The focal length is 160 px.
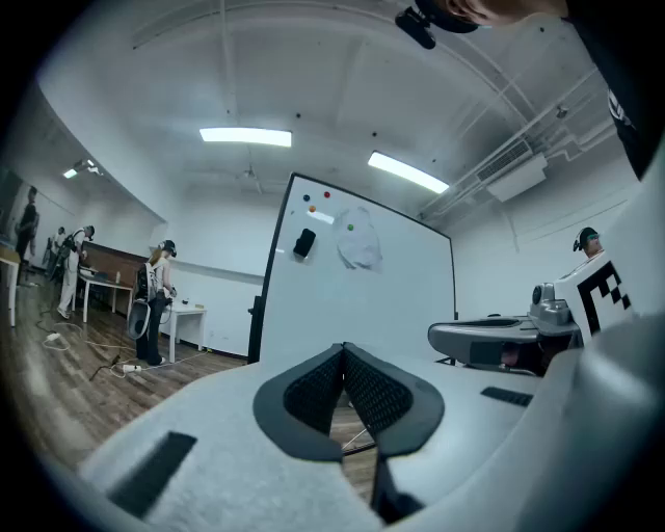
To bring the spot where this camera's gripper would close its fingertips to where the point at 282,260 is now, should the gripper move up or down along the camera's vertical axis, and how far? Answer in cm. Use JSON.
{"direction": "up", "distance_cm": 7.8}

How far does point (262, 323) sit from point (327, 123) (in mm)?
2452

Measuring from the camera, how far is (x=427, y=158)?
1.987m

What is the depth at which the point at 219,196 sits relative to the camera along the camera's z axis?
2.691 meters

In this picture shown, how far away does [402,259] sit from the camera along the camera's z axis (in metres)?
0.849

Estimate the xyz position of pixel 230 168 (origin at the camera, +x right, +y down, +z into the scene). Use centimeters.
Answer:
(-197.4, -183.8, 233.6)

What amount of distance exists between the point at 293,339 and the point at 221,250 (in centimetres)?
286.0

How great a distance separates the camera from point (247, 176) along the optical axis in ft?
8.085

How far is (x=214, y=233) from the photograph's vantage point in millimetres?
2564

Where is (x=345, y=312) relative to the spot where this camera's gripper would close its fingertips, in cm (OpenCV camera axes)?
(3.6, 14.6, 55.7)

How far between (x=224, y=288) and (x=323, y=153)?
2.828 meters

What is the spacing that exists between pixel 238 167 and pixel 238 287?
2.201 m

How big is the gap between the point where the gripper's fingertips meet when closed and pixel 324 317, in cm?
54.6

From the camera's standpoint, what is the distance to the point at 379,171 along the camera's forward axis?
2.356m

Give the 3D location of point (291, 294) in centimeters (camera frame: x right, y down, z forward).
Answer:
(-17.3, 11.0, 59.8)

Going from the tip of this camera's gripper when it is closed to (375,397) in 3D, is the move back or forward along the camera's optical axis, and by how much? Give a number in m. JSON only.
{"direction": "back", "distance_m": 0.041}

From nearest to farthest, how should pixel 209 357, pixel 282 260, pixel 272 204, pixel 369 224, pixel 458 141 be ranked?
pixel 282 260, pixel 369 224, pixel 458 141, pixel 209 357, pixel 272 204

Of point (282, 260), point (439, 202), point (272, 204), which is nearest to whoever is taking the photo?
point (282, 260)

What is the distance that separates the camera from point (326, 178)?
2.618 m

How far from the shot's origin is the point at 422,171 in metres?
1.699

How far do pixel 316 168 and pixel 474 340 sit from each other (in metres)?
2.942

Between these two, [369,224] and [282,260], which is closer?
[282,260]

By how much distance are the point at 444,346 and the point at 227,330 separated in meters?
3.166

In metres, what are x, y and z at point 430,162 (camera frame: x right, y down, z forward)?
(1.545, -1.692, 2.041)

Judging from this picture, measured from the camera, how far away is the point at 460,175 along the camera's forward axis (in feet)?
6.835

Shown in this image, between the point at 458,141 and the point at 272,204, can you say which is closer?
the point at 458,141

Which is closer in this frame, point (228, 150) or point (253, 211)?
point (228, 150)
